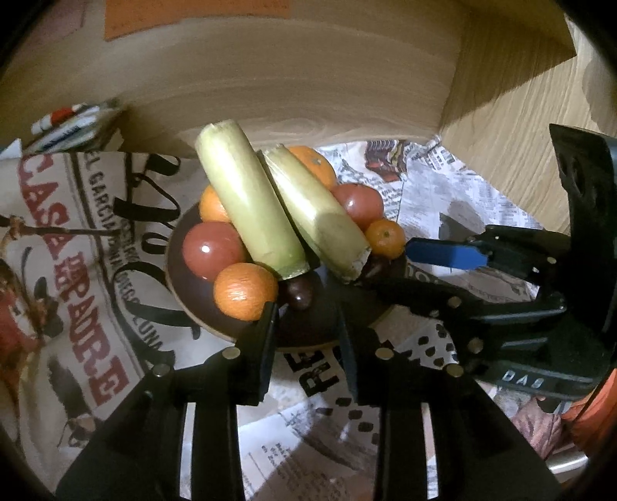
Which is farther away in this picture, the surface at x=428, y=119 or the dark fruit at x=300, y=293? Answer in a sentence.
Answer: The surface at x=428, y=119 is deeper.
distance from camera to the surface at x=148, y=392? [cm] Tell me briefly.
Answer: Estimated at 5.0 centimetres.
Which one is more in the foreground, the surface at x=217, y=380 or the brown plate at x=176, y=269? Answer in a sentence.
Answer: It's the surface at x=217, y=380.
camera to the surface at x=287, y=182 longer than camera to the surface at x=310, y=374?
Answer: Yes.
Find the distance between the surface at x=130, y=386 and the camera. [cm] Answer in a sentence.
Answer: The surface at x=130, y=386 sits about 10.3 centimetres away.
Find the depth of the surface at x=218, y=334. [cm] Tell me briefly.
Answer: Estimated at 12.0 centimetres.
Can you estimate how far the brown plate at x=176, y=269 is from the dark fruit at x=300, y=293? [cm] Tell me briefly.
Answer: 9.1 centimetres
